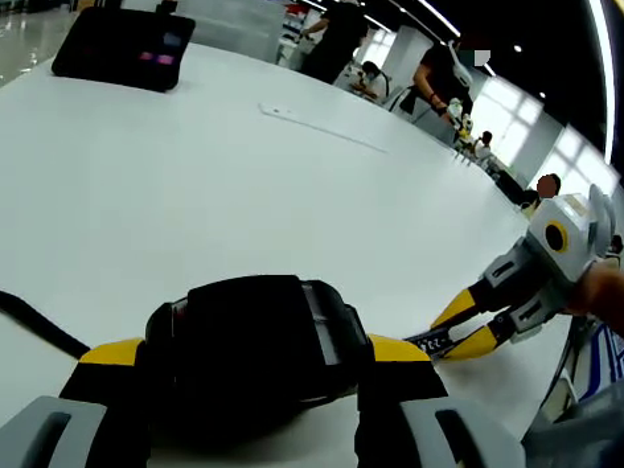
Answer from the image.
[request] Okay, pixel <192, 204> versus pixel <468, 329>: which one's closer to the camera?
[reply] Pixel <192, 204>
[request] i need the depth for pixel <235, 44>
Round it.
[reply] About 0.88 meters
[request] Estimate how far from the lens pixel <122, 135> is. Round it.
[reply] About 0.23 meters
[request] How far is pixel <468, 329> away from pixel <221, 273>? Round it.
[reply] About 0.27 meters
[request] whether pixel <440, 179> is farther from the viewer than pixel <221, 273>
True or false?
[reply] True
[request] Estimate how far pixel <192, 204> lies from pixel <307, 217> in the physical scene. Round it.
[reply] About 0.11 meters
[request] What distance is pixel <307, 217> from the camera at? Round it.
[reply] About 0.28 meters
